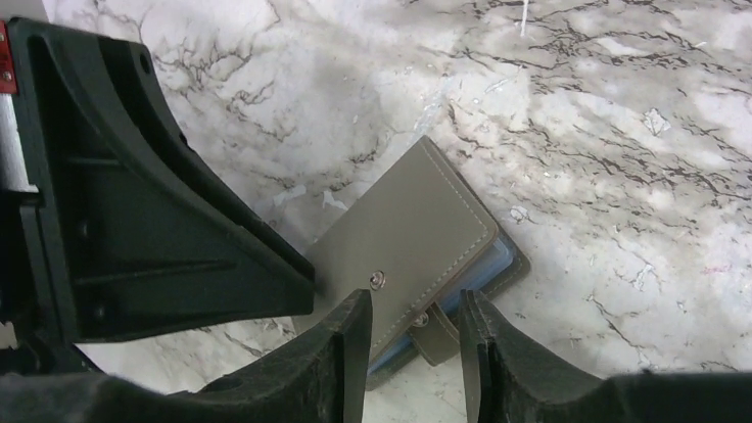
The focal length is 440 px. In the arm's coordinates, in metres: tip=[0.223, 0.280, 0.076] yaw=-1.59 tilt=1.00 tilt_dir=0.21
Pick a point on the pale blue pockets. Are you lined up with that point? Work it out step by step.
Pale blue pockets: at (492, 264)
Spot straight below the gripper: (450, 294)
Gap right in the image: about 0.016 m
Gap up in the image: about 0.013 m
Image right, in the arm's axes = (cos(yaw), sin(yaw)) = (cos(-1.59), sin(-1.59)) = (-0.019, -1.000)
Image up, in the arm's axes = (-sin(yaw), cos(yaw)) = (1.000, -0.019)
Move = gap right * image right + gap up * image up = 0.016 * (-0.019, -1.000) + 0.013 * (1.000, -0.019) = (0.013, -0.016) m
Goal = tip + move = (0.223, 0.280) + (0.013, -0.016) = (0.236, 0.264) m
Length of the move = sqrt(0.013^2 + (-0.016)^2) = 0.021 m
Lined up (within 0.02 m)? 0.021 >= 0.02, so no
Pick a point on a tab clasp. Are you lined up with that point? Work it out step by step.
Tab clasp: at (437, 341)
Spot straight below the gripper: (450, 294)
Gap right in the image: about -0.008 m
Gap up in the image: about -0.020 m
Image right, in the arm's axes = (cos(yaw), sin(yaw)) = (cos(-1.59), sin(-1.59)) = (-0.019, -1.000)
Image up, in the arm's axes = (-sin(yaw), cos(yaw)) = (1.000, -0.019)
Move = gap right * image right + gap up * image up = -0.008 * (-0.019, -1.000) + (-0.020) * (1.000, -0.019) = (-0.020, 0.008) m
Goal = tip + move = (0.223, 0.280) + (-0.020, 0.008) = (0.203, 0.288) m
Length of the move = sqrt((-0.020)^2 + 0.008^2) = 0.022 m
Lined up (within 0.02 m)? 0.022 >= 0.02, so no
